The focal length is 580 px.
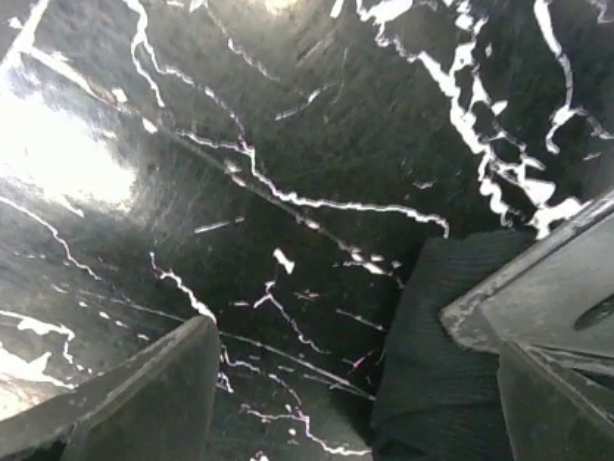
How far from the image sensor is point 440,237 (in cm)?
17.9

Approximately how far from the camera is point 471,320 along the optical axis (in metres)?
0.155

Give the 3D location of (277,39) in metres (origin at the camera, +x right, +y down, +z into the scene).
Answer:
(-0.008, -0.055, 0.173)

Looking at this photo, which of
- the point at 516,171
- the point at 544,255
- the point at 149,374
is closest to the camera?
the point at 149,374

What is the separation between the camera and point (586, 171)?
7.93 inches

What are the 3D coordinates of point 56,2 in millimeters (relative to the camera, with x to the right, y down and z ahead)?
(-65, -59, 160)

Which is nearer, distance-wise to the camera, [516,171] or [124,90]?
[124,90]

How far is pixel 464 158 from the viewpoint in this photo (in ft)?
0.625

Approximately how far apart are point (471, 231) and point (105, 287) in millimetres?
118

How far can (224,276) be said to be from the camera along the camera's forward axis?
17.8cm

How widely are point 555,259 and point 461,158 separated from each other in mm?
57

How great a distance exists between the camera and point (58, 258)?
0.547 feet

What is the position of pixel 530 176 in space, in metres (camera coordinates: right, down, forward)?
(0.078, -0.019, 0.197)

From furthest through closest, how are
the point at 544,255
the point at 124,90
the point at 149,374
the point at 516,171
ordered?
1. the point at 516,171
2. the point at 124,90
3. the point at 544,255
4. the point at 149,374

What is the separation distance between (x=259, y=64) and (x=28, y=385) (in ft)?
0.373

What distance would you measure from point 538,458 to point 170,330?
4.39 inches

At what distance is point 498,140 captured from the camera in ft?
0.631

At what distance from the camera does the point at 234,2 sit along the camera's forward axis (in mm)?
169

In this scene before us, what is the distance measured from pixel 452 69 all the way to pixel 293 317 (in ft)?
0.309

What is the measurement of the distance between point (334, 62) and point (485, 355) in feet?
0.318

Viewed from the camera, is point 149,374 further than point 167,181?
No

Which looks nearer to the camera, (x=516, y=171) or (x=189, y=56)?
(x=189, y=56)

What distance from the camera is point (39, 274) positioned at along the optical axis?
0.545ft
